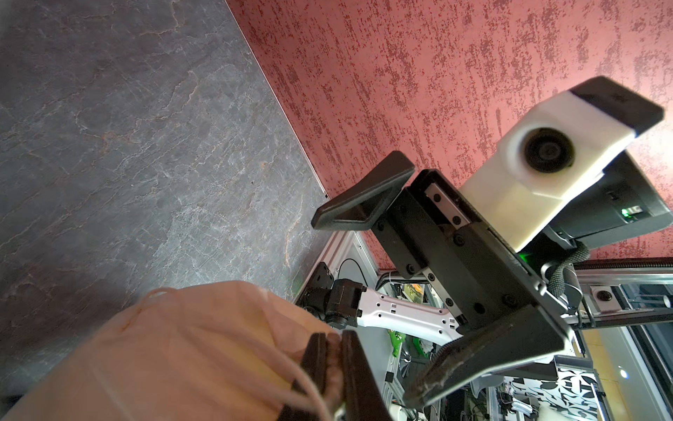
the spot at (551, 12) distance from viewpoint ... 38.3 centimetres
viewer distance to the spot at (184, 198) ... 38.7 centimetres
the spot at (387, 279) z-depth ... 85.4 centimetres
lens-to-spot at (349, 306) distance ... 46.6 centimetres
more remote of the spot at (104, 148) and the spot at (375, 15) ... the spot at (375, 15)
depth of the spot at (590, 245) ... 19.0 centimetres
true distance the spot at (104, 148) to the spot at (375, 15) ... 51.2 centimetres
